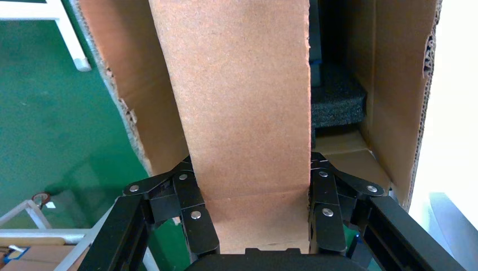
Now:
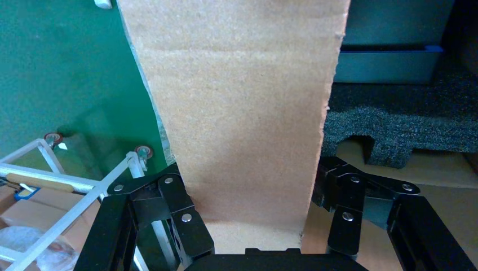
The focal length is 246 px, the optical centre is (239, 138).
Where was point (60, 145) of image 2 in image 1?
[47, 204]
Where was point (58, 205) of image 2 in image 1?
[49, 259]
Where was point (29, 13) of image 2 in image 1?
[16, 85]
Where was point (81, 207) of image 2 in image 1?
[74, 254]
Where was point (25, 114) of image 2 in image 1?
[11, 180]
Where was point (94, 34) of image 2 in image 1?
[77, 94]
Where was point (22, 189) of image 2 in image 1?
[12, 251]
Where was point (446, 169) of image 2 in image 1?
[346, 142]
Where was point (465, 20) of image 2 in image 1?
[340, 41]
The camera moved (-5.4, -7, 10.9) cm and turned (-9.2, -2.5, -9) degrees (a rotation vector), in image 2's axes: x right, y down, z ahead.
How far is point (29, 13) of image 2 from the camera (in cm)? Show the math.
Match in image 1: (16, 85)
Lens distortion: small
Without the rotation = (16, 85) rotated by (9.2, 2.5, 9) degrees = (36, 10)
Parallax in x = 36 - 29 = 7 px, too small to triangulate
Depth by eye: about 114.9 cm
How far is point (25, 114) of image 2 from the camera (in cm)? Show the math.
Match in image 1: (11, 180)
Lens distortion: small
Without the rotation = (11, 180) rotated by (9.2, 2.5, 9) degrees = (30, 106)
Parallax in y = 106 - 114 = -8 px, too small to triangulate
Depth by eye: about 165.2 cm
